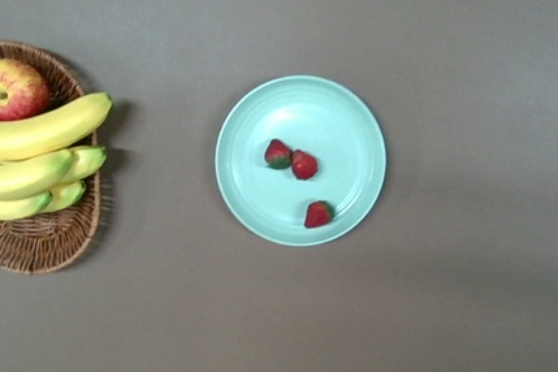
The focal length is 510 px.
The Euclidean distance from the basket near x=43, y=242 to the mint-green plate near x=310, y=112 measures 14.9 in.
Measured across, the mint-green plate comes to 7.8 in.
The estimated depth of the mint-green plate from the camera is 23.5 in.
